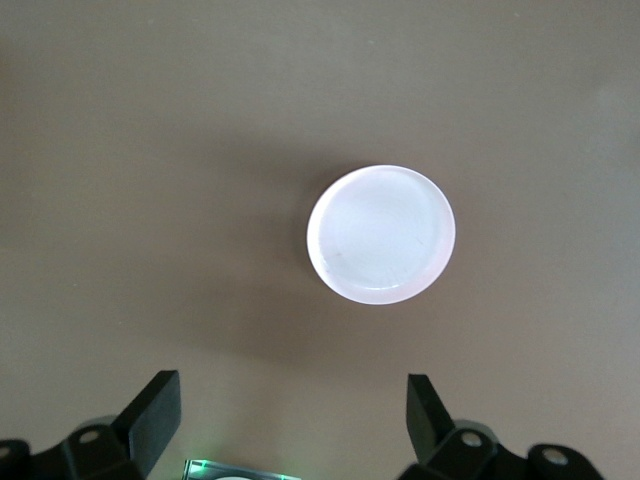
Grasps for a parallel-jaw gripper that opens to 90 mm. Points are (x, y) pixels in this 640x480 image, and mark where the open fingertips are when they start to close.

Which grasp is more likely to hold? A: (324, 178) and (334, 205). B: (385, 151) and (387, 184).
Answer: B

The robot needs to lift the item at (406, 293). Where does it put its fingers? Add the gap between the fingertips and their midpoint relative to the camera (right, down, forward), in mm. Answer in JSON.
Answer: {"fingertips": [[395, 277], [405, 302]], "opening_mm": 41, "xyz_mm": [106, 66, 526]}

